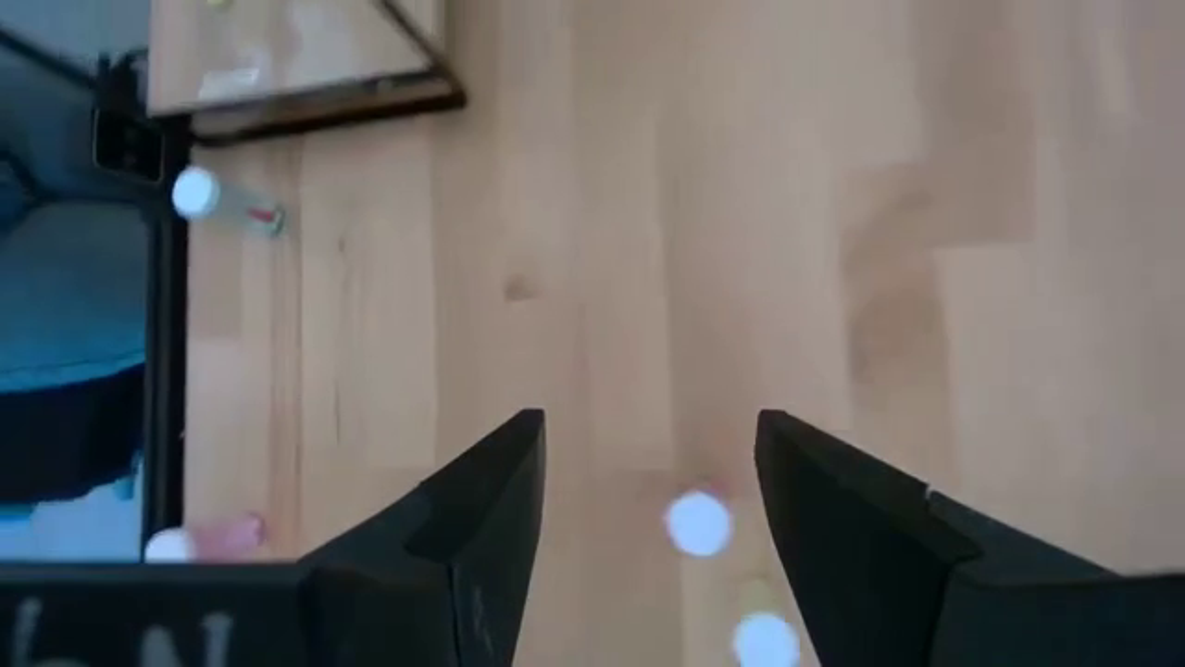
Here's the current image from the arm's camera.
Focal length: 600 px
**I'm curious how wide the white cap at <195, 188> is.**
Approx. 27 mm.

